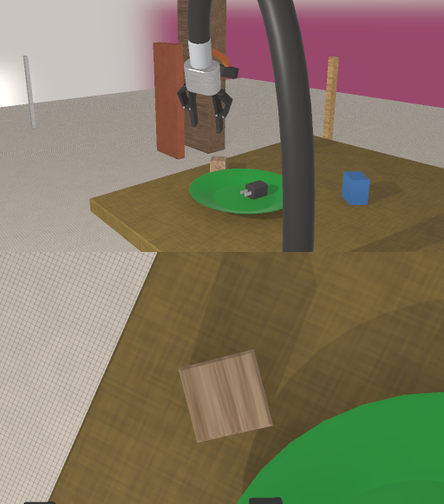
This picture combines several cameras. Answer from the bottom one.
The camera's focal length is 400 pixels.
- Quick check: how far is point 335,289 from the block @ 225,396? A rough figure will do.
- 9 cm
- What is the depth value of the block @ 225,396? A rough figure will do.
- 19 cm
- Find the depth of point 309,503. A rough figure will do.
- 22 cm
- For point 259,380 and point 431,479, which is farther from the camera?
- point 431,479
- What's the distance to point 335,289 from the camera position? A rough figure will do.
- 22 cm
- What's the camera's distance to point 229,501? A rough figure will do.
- 23 cm
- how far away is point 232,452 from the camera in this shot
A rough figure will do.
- 23 cm
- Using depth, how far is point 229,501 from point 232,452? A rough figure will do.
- 3 cm
